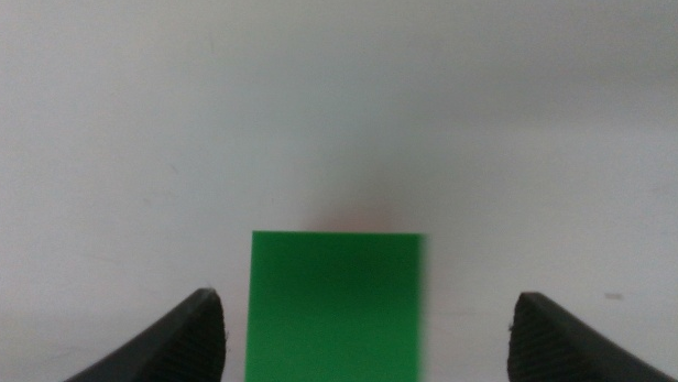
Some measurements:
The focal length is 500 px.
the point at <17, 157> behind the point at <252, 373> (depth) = 10 centimetres.
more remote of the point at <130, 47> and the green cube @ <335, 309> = The point at <130, 47>.
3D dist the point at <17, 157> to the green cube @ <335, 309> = 19 centimetres.
